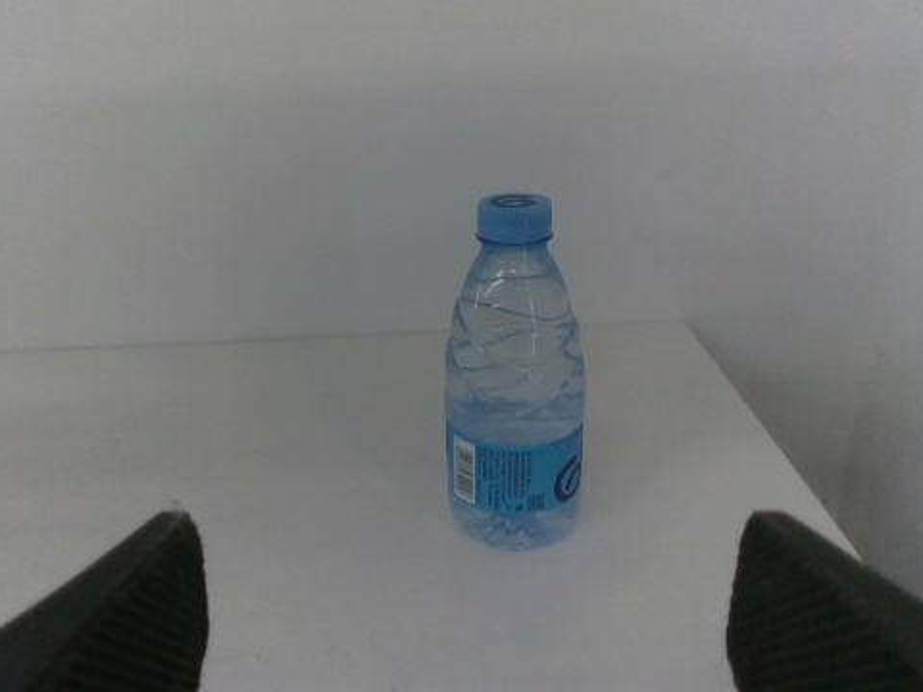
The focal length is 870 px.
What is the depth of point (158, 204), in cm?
60.9
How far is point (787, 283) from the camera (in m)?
0.648
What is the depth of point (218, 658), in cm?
36.9
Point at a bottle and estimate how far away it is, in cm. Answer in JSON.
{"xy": [514, 364], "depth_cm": 38.8}
